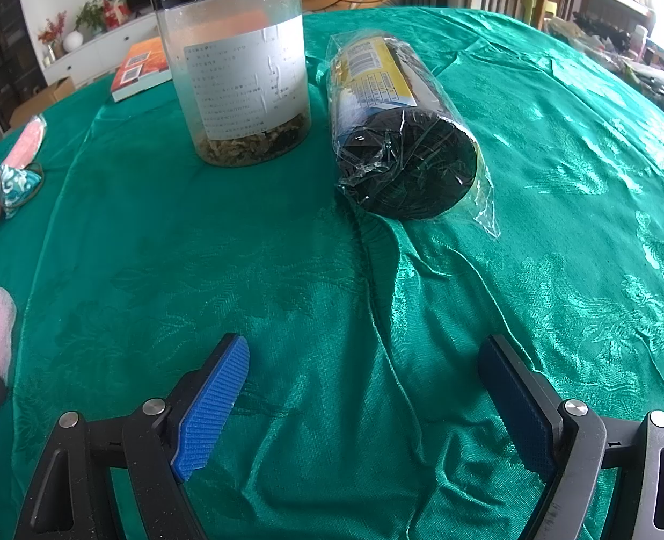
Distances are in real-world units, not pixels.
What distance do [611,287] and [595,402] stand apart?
0.062 metres

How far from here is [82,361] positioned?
0.121m

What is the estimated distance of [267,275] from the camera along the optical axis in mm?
141

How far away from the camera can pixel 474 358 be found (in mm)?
111

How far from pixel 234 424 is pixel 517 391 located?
0.304 ft

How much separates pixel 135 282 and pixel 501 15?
2.290ft

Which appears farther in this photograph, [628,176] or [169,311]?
[628,176]

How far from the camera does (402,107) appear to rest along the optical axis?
0.111 m

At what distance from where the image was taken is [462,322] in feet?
0.393

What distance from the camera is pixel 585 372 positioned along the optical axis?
10.0 centimetres

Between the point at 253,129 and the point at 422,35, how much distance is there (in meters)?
0.302

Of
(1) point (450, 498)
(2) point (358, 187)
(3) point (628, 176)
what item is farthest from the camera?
(3) point (628, 176)

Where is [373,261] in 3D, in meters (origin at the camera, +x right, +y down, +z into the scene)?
(0.017, -0.004, 0.138)

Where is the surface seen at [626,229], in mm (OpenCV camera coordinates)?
(172, -21, 137)

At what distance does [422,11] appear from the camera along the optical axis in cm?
40.7

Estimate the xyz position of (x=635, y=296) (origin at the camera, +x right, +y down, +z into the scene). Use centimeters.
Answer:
(15.0, 1.7, 11.4)

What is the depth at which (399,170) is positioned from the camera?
12.4cm

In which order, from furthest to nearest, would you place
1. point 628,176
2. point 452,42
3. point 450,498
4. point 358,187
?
point 452,42 → point 628,176 → point 358,187 → point 450,498

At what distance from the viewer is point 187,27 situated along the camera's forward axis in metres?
0.118

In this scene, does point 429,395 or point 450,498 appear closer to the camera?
point 450,498

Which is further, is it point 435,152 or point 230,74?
point 230,74

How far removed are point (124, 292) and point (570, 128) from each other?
1.049 feet
